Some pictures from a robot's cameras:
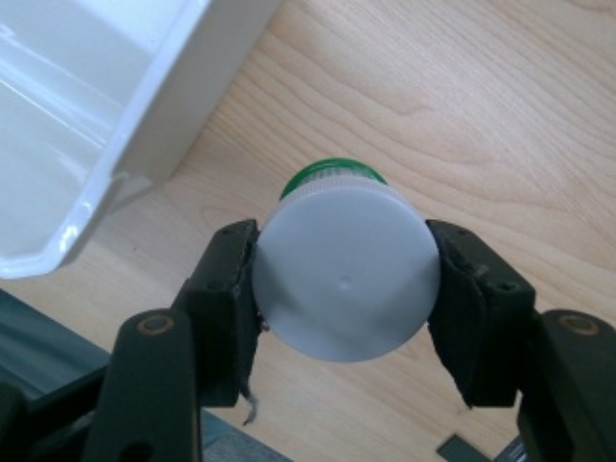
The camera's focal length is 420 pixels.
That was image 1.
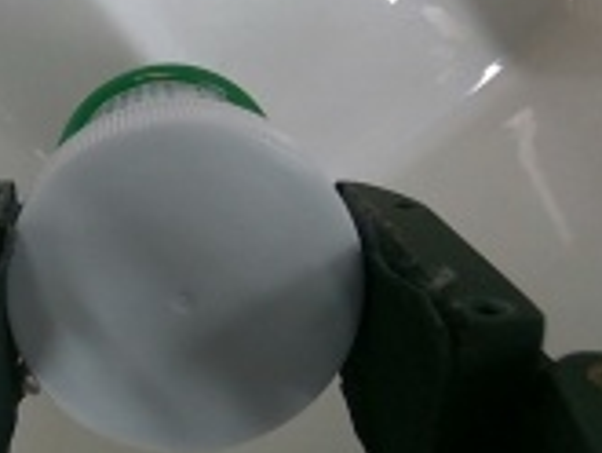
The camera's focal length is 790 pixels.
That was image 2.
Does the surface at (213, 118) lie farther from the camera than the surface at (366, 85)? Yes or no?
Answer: No
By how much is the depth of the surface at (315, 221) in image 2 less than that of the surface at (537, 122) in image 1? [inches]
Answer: 5.8 in
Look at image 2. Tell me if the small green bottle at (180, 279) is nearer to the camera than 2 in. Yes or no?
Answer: No
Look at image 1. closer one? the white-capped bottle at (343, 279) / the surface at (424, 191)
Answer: The white-capped bottle at (343, 279)
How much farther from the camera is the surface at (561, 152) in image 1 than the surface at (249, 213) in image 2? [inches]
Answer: 6.1 in
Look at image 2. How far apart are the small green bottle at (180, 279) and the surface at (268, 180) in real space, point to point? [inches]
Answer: About 0.6 in
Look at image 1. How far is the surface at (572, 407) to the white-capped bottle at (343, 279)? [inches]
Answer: About 1.9 in
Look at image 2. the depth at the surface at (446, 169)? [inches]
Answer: About 7.7 in
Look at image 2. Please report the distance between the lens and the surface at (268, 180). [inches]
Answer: About 3.6 in
